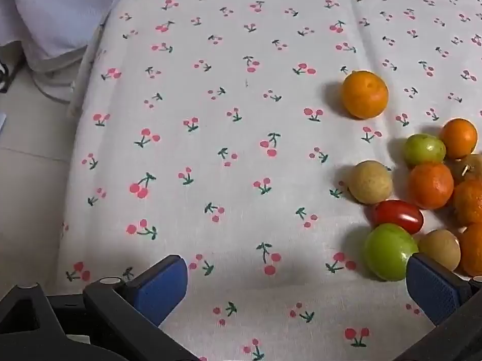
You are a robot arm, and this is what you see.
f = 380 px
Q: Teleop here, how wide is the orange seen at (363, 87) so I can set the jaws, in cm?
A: 3.4 centimeters, roughly.
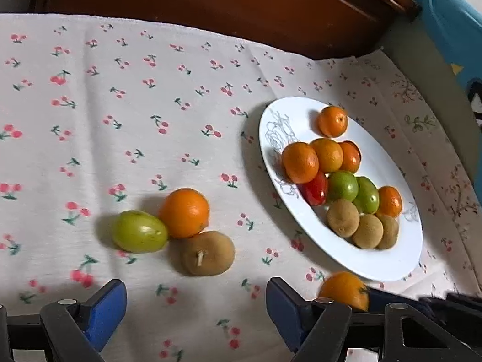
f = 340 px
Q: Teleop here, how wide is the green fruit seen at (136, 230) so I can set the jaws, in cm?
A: 3.0 centimeters, roughly.
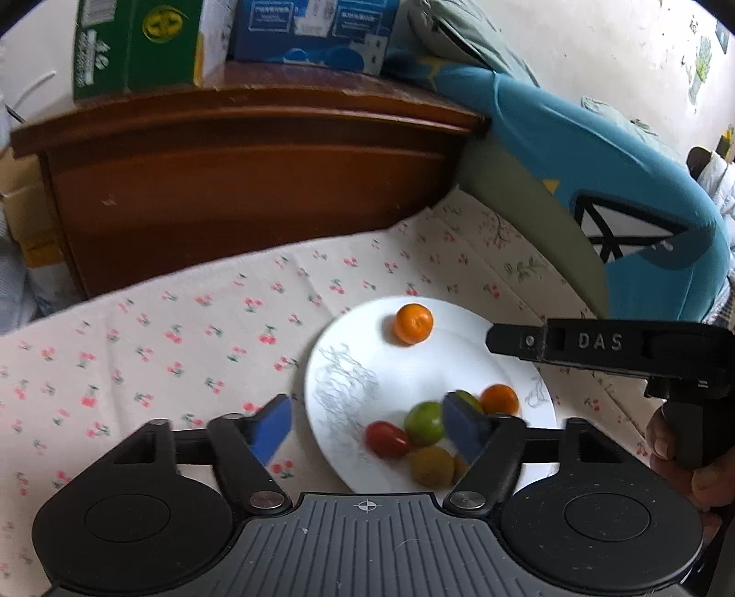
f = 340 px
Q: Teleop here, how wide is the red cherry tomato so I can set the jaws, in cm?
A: 2.8 centimeters, roughly.
